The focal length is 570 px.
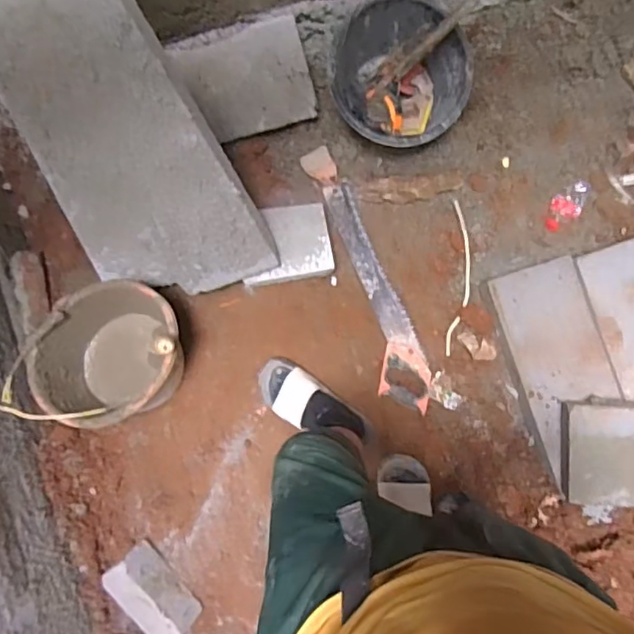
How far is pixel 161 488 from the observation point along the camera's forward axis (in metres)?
1.237

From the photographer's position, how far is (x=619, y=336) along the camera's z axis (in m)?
1.170

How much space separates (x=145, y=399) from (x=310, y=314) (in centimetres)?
41.2

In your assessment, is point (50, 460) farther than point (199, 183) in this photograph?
Yes

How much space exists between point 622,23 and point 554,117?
26.4 cm

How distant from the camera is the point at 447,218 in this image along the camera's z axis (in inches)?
51.20

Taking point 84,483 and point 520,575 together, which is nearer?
point 520,575

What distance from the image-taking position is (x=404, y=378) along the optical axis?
122.7 cm

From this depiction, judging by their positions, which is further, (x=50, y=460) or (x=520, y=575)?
(x=50, y=460)

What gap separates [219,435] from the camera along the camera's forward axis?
1.229 meters

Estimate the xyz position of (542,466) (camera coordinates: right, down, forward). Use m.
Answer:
(0.487, 0.322, 1.165)

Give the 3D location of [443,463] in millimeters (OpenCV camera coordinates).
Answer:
(280, 319, 1203)

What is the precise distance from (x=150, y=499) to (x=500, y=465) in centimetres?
75.4

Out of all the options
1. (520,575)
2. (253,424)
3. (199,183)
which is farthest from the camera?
(253,424)

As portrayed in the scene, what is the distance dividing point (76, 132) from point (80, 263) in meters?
0.493

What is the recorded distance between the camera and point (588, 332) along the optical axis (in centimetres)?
118.0

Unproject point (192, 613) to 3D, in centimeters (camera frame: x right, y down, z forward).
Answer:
(-25.0, 61.8, 119.3)

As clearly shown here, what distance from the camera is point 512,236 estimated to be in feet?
4.279

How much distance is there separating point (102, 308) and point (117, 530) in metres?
0.484

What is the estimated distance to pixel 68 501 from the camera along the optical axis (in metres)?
1.244

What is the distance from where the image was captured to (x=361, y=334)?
50.05 inches

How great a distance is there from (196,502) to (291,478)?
615 millimetres

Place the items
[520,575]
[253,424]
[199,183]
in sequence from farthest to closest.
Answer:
[253,424]
[199,183]
[520,575]
